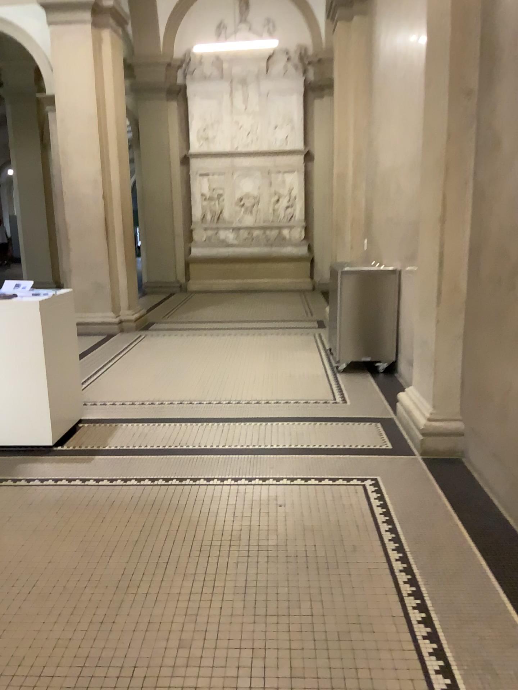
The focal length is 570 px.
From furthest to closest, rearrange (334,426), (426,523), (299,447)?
(334,426) → (299,447) → (426,523)

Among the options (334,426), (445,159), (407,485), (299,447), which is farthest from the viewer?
(334,426)

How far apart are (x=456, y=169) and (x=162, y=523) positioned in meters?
2.54

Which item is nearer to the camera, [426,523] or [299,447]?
[426,523]

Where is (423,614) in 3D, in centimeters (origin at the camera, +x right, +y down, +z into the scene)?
(62, 103, 213)

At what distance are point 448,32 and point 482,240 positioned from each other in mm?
1191

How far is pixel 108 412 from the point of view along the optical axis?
4.50m

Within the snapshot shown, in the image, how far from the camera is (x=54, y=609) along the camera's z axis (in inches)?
86.9

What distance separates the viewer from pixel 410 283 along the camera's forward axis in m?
4.56

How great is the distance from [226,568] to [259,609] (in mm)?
301

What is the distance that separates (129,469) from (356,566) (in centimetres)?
159

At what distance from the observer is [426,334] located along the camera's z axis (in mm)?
3717

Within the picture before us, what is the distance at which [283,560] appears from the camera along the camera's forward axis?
2498mm

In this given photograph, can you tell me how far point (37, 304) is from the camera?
3.68 m

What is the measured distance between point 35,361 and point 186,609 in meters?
2.11

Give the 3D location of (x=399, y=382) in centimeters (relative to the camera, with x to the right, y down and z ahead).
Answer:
(119, 38, 481)

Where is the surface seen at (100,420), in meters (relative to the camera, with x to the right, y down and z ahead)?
(-1.20, 0.63, 4.36)

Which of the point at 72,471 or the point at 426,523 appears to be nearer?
the point at 426,523

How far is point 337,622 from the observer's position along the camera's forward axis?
2.11 meters

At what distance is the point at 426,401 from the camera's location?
3.69 metres

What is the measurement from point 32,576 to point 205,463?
131 cm

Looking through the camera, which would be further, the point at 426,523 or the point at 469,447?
the point at 469,447

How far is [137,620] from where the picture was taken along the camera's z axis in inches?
84.1
